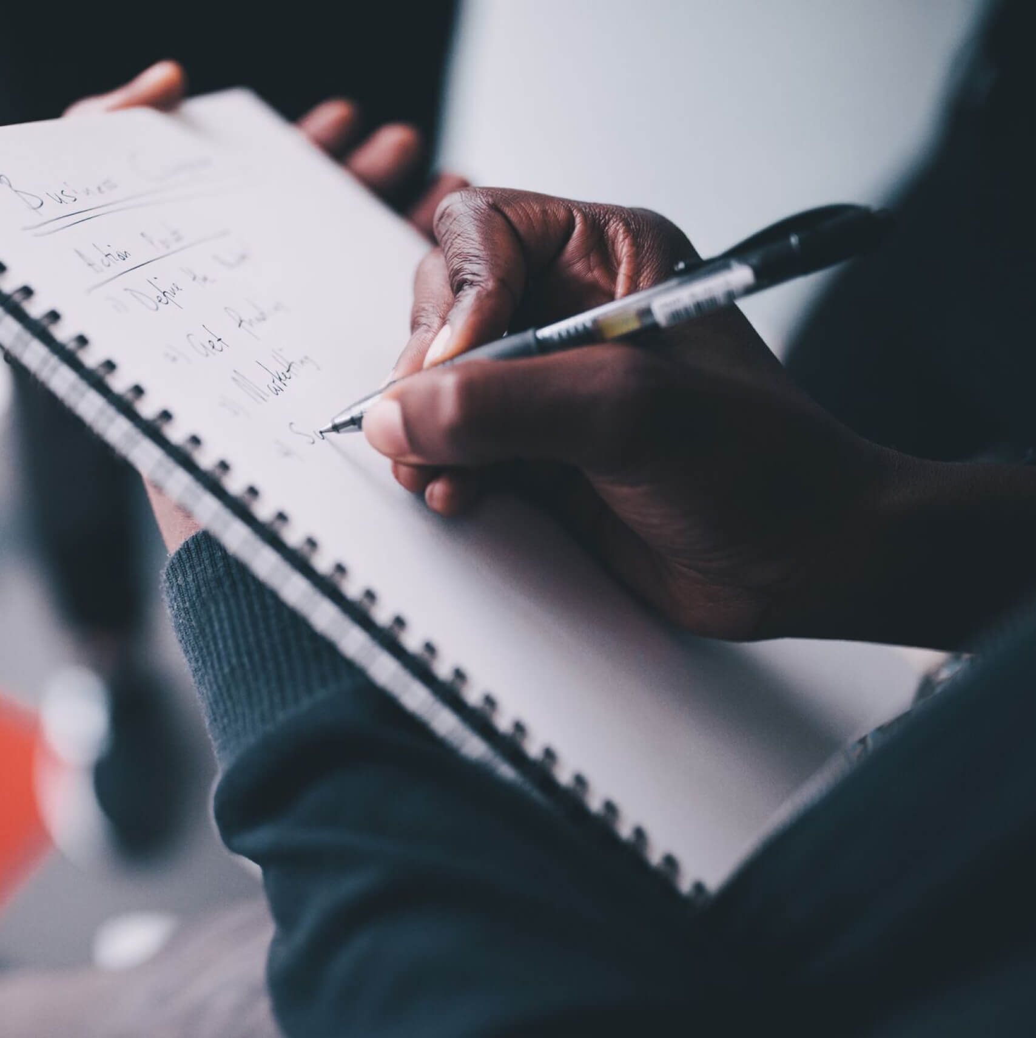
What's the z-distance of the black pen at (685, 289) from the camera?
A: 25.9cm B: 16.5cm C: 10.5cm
B: 16.5cm
